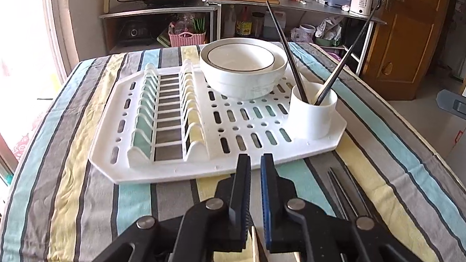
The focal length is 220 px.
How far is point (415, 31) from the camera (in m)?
1.446
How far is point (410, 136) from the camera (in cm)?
36.1
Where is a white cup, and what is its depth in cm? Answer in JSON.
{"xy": [309, 121], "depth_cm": 30.5}
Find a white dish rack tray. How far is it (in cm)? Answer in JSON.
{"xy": [164, 126], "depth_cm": 32.2}
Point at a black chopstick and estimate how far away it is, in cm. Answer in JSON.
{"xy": [303, 97], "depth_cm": 32.6}
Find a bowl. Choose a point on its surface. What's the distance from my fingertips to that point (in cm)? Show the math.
Where the fingertips would meet: pixel (257, 160), depth ~ 13.1 cm
Bowl: pixel (235, 84), depth ~ 33.9 cm
Forward = object depth - fingertip depth = 33.9 - 13.1 = 20.8 cm
Right of the fingertips ~ -3.4 cm
Down from the fingertips ~ -6.3 cm
Total distance = sqrt(forward**2 + right**2 + down**2) = sqrt(20.8**2 + (-3.4)**2 + (-6.3)**2) = 22.0 cm
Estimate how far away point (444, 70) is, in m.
2.637
